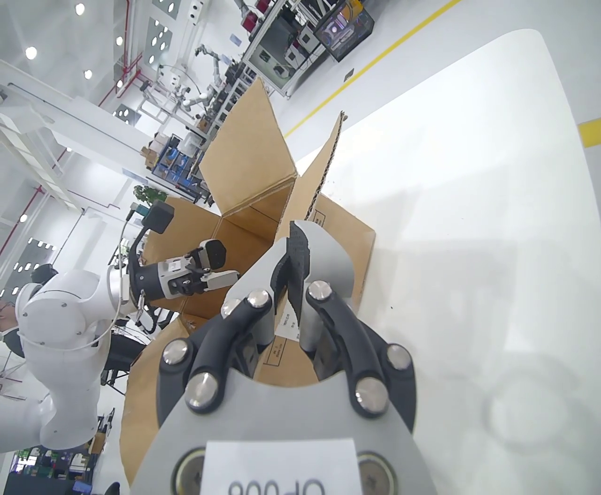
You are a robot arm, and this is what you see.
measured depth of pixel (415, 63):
142.5 cm.
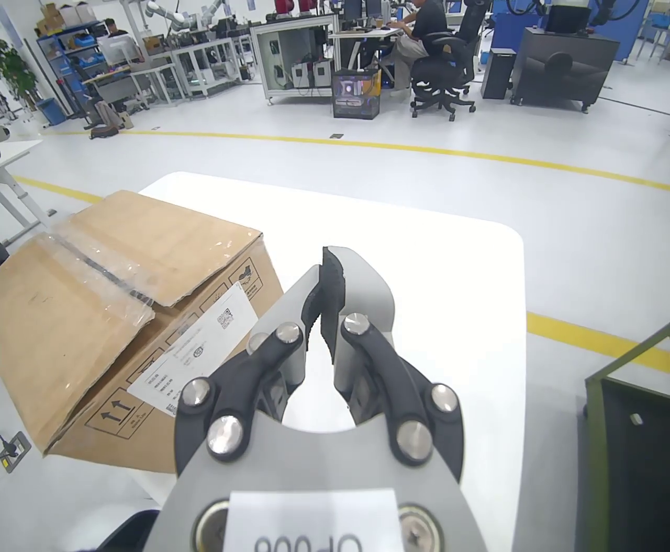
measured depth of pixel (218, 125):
293.3 cm.
